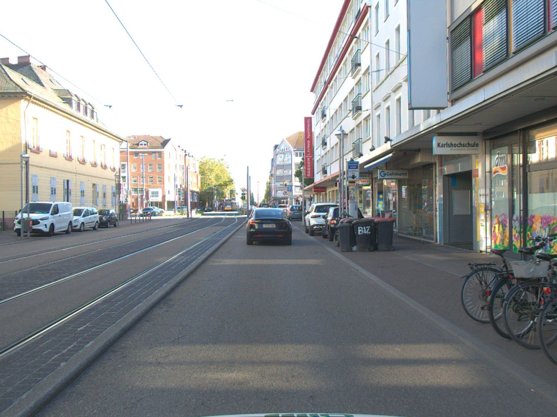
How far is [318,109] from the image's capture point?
66993 mm

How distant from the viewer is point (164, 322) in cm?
744

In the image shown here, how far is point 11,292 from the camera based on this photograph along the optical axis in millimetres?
9574

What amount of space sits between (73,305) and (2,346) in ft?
8.13

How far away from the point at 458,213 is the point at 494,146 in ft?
15.0

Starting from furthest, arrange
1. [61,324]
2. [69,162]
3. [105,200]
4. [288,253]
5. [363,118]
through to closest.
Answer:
1. [105,200]
2. [69,162]
3. [363,118]
4. [288,253]
5. [61,324]

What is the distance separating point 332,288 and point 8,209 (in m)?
34.2

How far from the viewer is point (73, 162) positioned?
160ft

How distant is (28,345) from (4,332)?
2.71 feet

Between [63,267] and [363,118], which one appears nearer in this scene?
[63,267]

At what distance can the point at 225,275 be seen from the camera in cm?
1245

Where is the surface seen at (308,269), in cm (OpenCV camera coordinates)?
(72, 141, 1370)

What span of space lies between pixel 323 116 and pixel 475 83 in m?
41.7

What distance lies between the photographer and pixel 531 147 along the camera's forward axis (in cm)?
1650

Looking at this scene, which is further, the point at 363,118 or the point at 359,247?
the point at 363,118

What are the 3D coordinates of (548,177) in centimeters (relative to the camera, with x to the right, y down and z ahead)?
(717, -78, 1491)

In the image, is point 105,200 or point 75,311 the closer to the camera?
point 75,311

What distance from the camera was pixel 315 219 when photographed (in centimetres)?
2917

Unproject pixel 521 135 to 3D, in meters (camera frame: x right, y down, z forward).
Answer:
(6.04, -1.73, 13.95)

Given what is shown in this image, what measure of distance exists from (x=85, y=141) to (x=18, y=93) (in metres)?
14.0

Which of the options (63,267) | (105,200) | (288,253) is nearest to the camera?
(63,267)

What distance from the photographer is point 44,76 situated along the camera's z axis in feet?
183

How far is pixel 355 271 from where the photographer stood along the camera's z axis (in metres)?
13.3
